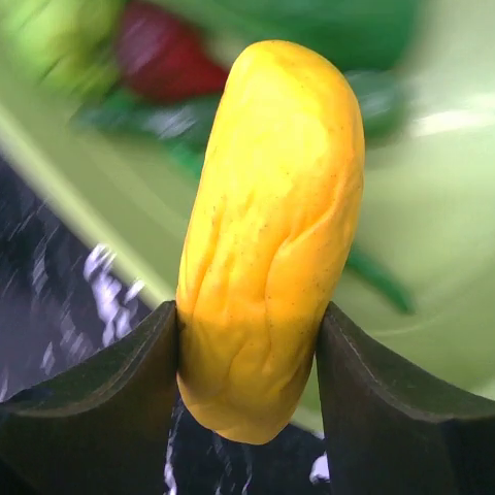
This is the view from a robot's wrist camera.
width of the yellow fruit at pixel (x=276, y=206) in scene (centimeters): 4.3
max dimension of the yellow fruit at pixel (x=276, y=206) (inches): 4.6
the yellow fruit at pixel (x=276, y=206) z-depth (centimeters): 11.1
